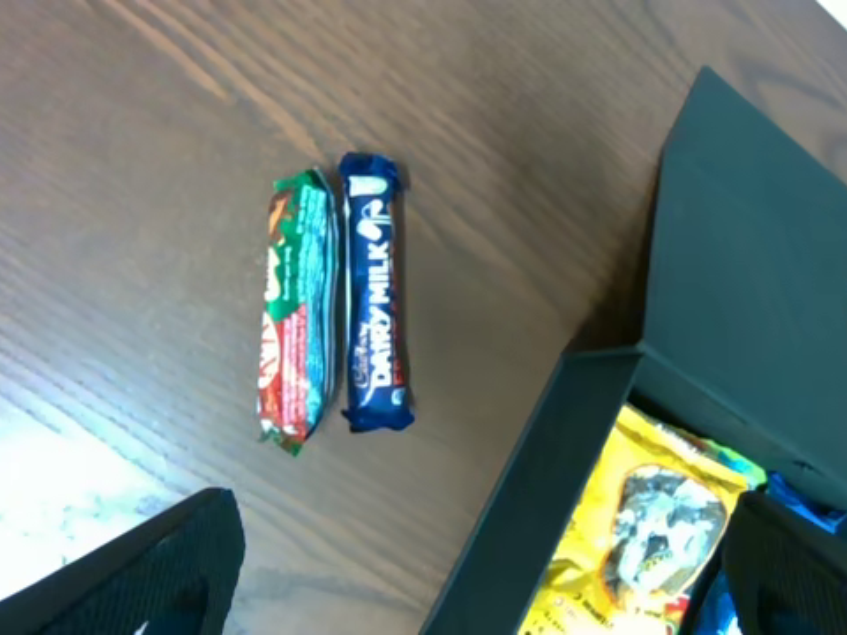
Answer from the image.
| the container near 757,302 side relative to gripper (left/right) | right |
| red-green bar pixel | 293,309 |
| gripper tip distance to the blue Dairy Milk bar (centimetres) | 20.9 |
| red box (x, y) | not in the image |
